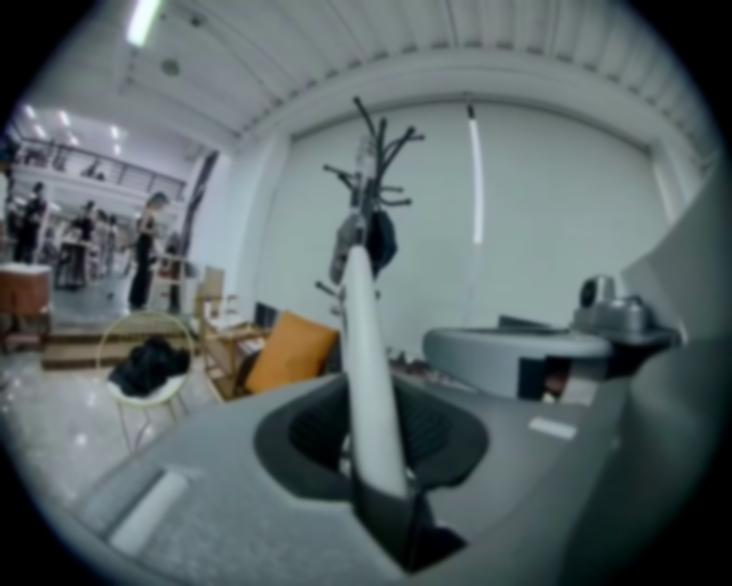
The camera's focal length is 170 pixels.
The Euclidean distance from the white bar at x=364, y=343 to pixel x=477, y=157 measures 129cm.
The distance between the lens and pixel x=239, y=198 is 148cm.
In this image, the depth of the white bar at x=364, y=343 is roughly 9cm.
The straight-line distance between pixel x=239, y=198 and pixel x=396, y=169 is 164cm.
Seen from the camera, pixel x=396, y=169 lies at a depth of 100cm.
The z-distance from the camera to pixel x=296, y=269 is 130cm.
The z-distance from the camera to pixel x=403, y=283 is 95cm.
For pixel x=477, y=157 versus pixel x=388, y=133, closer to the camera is pixel x=477, y=157.
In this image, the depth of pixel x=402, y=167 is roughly 98cm.
